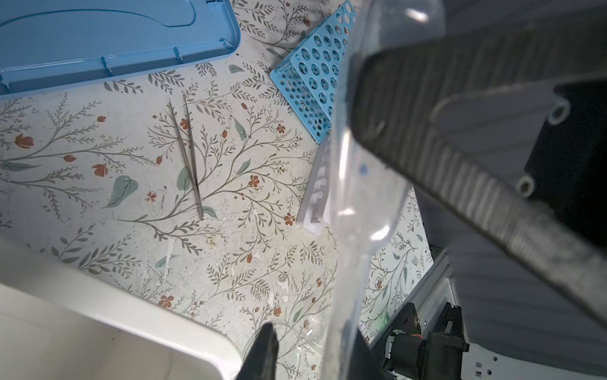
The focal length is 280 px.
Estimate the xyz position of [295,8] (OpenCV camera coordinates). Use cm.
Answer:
(-1.3, -28.9, 46.3)

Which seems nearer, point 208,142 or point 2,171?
point 2,171

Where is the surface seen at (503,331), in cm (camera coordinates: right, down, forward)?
(50.1, 33.0, 70.6)

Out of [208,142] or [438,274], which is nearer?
[208,142]

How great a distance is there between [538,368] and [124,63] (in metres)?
0.573

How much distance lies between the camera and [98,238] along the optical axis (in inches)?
10.36

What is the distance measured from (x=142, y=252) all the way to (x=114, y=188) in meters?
0.064

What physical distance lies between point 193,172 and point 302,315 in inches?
9.39

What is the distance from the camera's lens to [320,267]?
1.440 ft

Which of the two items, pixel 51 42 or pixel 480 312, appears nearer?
pixel 51 42

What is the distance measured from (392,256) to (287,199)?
0.920 ft

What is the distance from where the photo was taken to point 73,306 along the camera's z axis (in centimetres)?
11.6

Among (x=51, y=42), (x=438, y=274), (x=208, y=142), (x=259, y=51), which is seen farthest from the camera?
(x=438, y=274)

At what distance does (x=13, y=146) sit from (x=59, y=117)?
1.55 inches

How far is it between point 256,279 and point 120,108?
0.237 meters

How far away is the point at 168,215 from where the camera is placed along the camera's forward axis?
0.305 m

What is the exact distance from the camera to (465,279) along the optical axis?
0.726 meters

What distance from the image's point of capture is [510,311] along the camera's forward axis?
2.219ft

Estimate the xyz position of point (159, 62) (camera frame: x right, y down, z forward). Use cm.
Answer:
(-16.1, -13.2, 30.8)

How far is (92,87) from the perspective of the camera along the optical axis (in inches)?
10.63

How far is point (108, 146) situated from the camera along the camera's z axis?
0.274 m

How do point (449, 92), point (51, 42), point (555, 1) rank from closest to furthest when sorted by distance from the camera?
1. point (449, 92)
2. point (51, 42)
3. point (555, 1)

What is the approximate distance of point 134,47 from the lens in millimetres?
292
